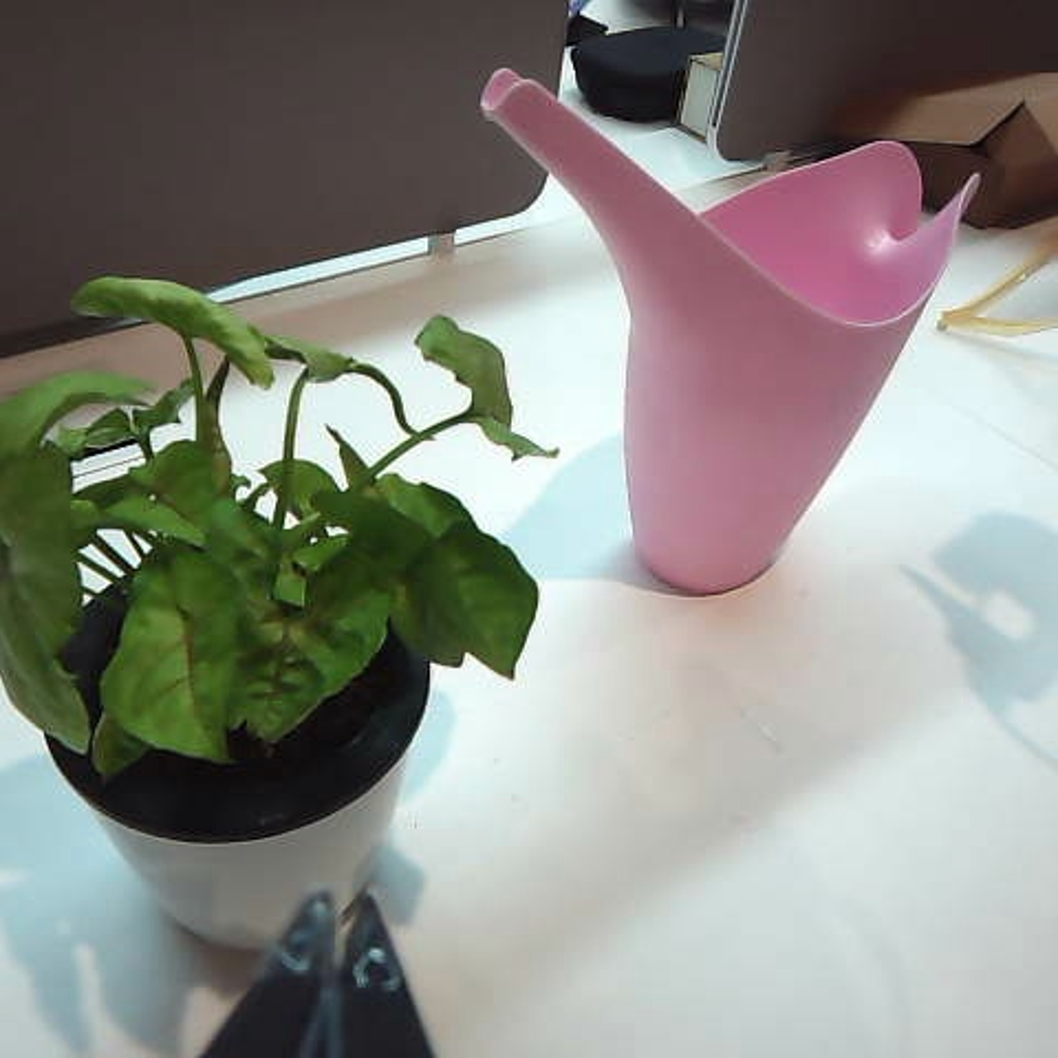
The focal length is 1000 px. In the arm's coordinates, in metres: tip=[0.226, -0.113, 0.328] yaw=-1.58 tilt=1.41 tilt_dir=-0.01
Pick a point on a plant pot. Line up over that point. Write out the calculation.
Plant pot: pixel (230, 843)
Going straight down, the gripper lands: below the picture
Error right in the picture ≈ -0.057 m
Error up in the picture ≈ 0.129 m
Picture right, in the arm's axes = (cos(yaw), sin(yaw)) = (cos(-1.58), sin(-1.58)) = (-0.009, -1.000)
Picture up, in the arm's axes = (-sin(yaw), cos(yaw)) = (1.000, -0.009)
Move = error right × picture right + error up × picture up = -0.057 × (-0.009, -1.000) + 0.129 × (1.000, -0.009) = (0.130, 0.056) m
Target = tip + move = (0.226, -0.113) + (0.130, 0.056) = (0.356, -0.057) m
Length of the move = √(0.130² + 0.056²) = 0.142 m
Lined up before moving (within 0.02 m)? 0.142 ≥ 0.02, so no
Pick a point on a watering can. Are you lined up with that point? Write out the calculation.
Watering can: pixel (779, 298)
Going straight down, the gripper lands: below the picture
Error right in the picture ≈ 0.142 m
Error up in the picture ≈ 0.329 m
Picture right, in the arm's axes = (cos(yaw), sin(yaw)) = (cos(-1.58), sin(-1.58)) = (-0.009, -1.000)
Picture up, in the arm's axes = (-sin(yaw), cos(yaw)) = (1.000, -0.009)
Move = error right × picture right + error up × picture up = 0.142 × (-0.009, -1.000) + 0.329 × (1.000, -0.009) = (0.328, -0.145) m
Target = tip + move = (0.226, -0.113) + (0.328, -0.145) = (0.554, -0.258) m
Length of the move = √(0.328² + (-0.145)²) = 0.359 m
Lined up (within 0.02 m)? 0.359 ≥ 0.02, so no
